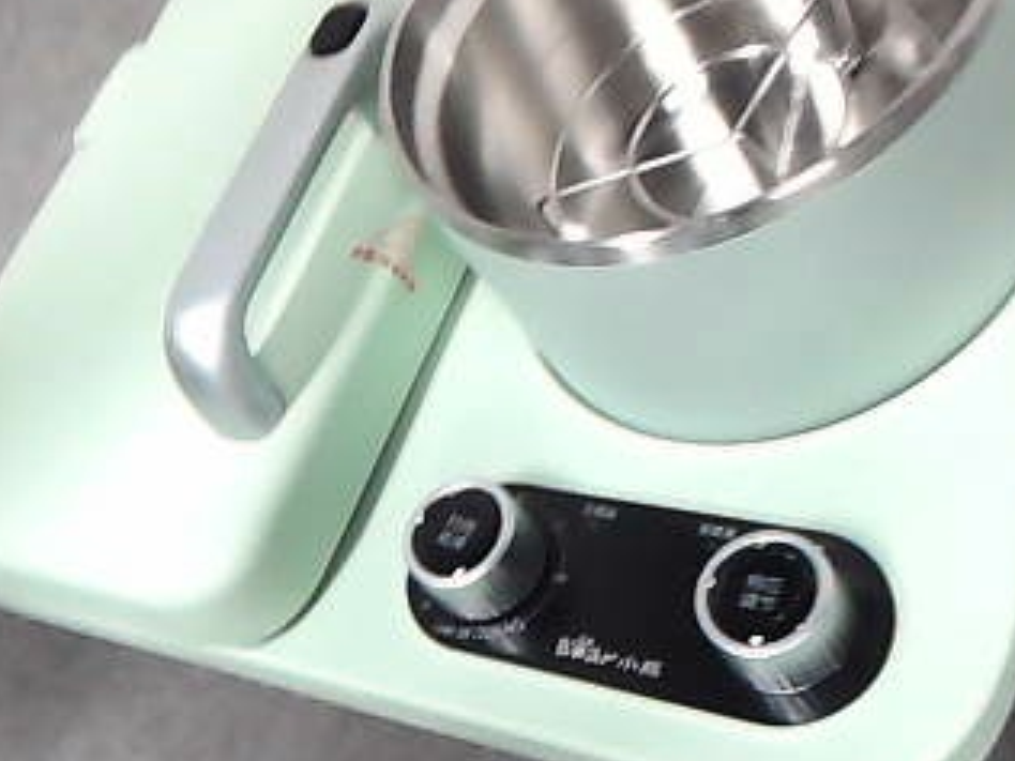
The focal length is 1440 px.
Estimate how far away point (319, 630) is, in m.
0.402
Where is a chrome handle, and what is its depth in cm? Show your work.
Position in the image: (223, 380)
Endpoints: (208, 421), (316, 28)
Apparent size = √((316 - 208)² + (421 - 28)²) = 408 px
Actual size ≈ 12.1 cm
Distance from the camera = focal length × actual size / apparent size = 1440 × 12.1 / 408 = 42.7 cm
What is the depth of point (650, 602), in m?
0.361
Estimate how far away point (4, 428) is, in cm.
45.4
